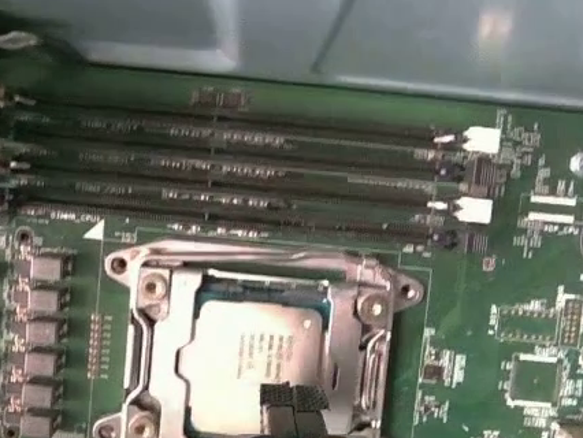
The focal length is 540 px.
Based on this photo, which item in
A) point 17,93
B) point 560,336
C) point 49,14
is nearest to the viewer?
point 49,14

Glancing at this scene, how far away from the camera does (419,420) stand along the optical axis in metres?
0.186

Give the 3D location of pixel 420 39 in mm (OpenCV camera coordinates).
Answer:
(28, -40, 120)

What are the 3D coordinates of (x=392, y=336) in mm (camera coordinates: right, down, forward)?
(33, 39, 183)

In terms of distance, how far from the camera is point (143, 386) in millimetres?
174

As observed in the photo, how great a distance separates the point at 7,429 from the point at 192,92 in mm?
129

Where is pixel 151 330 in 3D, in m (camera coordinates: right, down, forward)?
(-0.045, 0.036, 0.174)

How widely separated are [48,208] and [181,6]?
8.9 cm

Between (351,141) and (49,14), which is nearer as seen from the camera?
(49,14)

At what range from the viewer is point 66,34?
0.154 metres

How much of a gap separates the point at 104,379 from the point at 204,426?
37mm

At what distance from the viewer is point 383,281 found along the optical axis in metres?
0.178

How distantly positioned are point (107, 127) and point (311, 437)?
0.113m

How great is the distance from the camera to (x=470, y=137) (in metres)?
0.163

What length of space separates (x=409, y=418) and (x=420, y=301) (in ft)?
0.130

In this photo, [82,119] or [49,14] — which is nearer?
[49,14]

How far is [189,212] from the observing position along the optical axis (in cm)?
17.5

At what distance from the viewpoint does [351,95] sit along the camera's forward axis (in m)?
0.174

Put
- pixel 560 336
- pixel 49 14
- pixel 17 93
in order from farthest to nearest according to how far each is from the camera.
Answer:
pixel 560 336, pixel 17 93, pixel 49 14

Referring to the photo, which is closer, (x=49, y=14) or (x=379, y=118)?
(x=49, y=14)

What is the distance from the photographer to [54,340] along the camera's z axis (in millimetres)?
170

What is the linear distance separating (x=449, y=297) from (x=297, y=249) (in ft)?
0.174

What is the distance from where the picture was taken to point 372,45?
0.419 ft
